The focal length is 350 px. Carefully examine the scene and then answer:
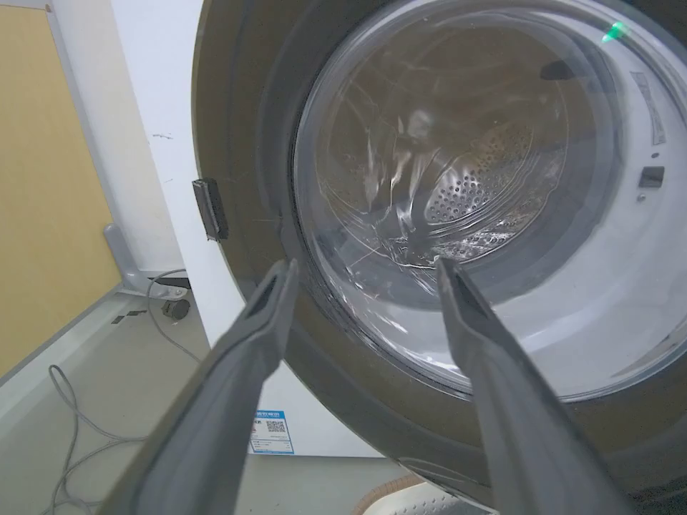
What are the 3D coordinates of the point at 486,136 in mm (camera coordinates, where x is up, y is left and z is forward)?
(123, -145, 343)

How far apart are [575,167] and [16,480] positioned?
98.2 cm

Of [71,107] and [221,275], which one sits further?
[71,107]

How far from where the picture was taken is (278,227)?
35.5cm

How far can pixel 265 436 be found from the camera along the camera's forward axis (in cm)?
56.0

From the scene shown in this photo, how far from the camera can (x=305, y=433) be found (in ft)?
1.78

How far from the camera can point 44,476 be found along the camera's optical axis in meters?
0.62

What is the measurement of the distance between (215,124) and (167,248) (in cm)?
83.1

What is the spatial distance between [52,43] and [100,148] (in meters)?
0.24

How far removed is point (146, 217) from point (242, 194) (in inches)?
31.20

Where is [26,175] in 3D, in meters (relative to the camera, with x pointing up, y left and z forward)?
(0.173, 0.668, 0.756)

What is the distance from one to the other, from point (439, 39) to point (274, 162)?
0.18 metres

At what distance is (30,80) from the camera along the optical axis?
2.411 ft

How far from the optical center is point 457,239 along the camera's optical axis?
1.306 ft

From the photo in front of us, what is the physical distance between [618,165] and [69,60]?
108.1 cm

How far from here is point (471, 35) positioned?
0.28 m

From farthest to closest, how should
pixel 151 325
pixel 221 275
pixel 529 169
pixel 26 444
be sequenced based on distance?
1. pixel 151 325
2. pixel 26 444
3. pixel 221 275
4. pixel 529 169

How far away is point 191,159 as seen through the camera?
35.4cm

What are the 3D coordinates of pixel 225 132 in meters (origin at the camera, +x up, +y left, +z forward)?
(0.110, 0.104, 0.313)

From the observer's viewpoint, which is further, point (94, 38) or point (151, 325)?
point (151, 325)

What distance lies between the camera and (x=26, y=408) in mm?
768

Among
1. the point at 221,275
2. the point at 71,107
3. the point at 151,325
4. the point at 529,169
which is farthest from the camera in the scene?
the point at 151,325

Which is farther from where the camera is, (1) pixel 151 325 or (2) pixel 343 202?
(1) pixel 151 325
